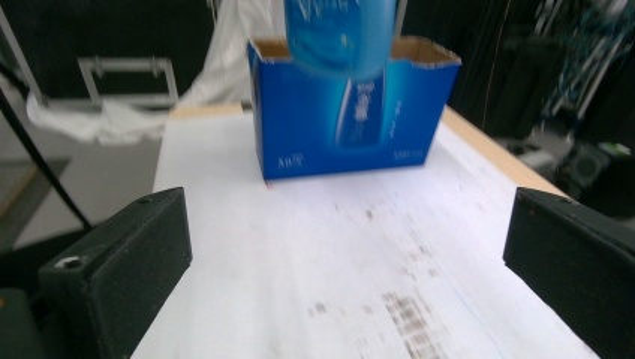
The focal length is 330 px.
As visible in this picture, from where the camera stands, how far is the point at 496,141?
6.614 feet

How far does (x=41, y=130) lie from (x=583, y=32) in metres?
3.107

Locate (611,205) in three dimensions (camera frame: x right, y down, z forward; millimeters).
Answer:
(1295, 117, 1420)

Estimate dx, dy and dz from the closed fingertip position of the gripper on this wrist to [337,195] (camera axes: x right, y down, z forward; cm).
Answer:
(1.9, 1.5, 31.9)

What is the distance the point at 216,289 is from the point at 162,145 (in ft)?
0.951

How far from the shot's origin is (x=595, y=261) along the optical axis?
0.066 meters

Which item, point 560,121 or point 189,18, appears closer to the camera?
point 189,18

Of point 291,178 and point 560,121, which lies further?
point 560,121

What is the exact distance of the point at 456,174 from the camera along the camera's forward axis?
0.492 m

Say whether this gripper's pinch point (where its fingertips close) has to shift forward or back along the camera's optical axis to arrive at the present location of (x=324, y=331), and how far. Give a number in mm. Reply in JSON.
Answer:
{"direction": "forward", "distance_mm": 169}

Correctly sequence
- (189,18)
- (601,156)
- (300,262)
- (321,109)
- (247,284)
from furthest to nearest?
(189,18), (601,156), (321,109), (300,262), (247,284)

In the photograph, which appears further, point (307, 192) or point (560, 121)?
point (560, 121)

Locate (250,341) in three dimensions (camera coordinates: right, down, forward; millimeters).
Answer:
(-55, 136, 270)

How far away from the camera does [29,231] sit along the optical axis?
1.235 m

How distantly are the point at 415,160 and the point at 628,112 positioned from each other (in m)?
2.114

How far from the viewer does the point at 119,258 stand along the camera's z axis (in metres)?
0.061

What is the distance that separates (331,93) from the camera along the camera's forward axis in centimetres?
38.8

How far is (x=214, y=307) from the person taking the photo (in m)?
0.292

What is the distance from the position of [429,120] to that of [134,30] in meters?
1.691

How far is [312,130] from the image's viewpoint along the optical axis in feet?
1.351

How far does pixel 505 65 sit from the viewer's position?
5.810 ft

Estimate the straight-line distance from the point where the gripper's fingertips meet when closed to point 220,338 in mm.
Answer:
221

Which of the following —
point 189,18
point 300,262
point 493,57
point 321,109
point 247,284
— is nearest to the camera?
point 247,284

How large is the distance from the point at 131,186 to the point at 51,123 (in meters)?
0.707

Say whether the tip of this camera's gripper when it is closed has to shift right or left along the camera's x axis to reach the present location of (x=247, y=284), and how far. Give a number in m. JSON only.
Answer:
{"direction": "left", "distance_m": 0.075}

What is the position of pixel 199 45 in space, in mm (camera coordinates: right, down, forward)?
(-617, -704, 1708)

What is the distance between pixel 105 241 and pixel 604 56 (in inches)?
97.82
